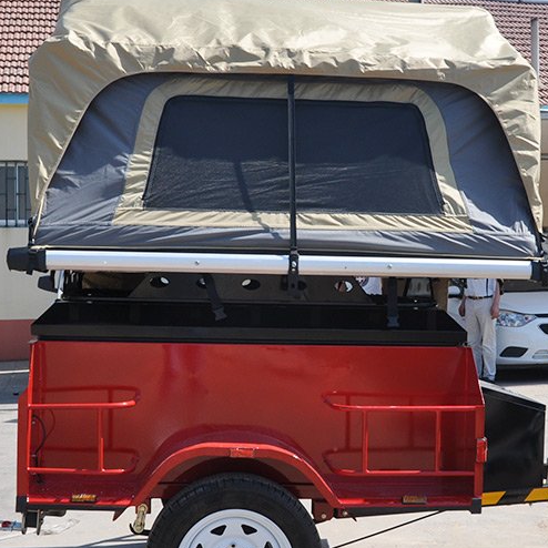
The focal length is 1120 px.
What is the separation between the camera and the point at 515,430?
5.59 metres

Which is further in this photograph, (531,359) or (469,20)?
(531,359)

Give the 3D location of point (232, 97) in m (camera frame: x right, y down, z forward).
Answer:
(-0.19, -0.83, 5.27)

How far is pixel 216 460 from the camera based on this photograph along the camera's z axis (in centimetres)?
517

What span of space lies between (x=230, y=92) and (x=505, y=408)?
81.4 inches

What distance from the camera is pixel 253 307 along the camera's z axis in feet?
18.5

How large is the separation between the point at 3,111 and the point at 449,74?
36.5 feet

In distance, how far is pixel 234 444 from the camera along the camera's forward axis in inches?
199

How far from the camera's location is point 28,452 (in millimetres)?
5133

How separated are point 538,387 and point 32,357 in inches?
355

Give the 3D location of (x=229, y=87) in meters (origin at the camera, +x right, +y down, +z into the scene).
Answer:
(-0.21, -0.88, 5.27)

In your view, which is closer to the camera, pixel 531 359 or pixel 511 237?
pixel 511 237

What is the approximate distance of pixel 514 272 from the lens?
5080 mm

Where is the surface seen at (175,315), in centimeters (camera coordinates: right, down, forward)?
(-50, 21, 578)

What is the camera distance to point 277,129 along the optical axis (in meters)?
5.26

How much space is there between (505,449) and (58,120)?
106 inches

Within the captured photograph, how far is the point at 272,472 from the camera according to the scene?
520 cm

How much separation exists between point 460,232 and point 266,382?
1.13 meters

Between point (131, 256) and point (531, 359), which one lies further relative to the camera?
point (531, 359)

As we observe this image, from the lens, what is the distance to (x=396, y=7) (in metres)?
5.82

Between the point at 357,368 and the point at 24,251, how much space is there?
5.24 feet
